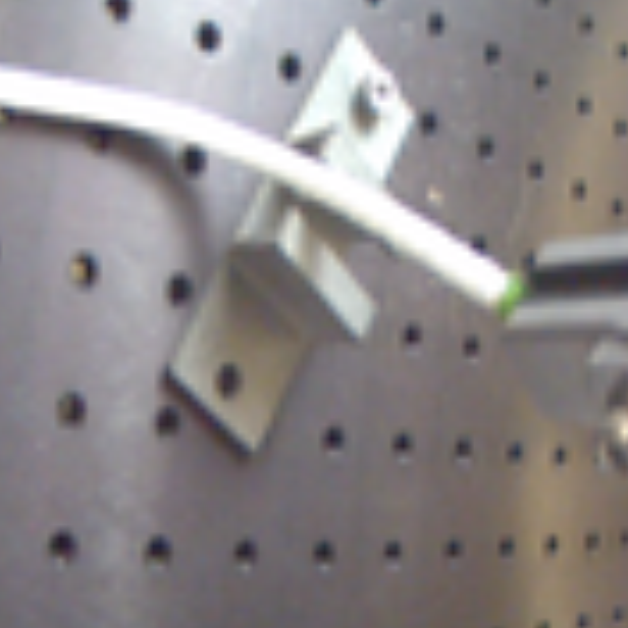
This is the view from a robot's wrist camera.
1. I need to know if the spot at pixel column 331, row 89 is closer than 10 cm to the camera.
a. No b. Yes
a
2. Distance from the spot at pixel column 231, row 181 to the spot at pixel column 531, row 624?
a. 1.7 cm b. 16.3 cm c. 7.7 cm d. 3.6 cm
b
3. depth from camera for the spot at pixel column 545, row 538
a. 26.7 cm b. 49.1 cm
a
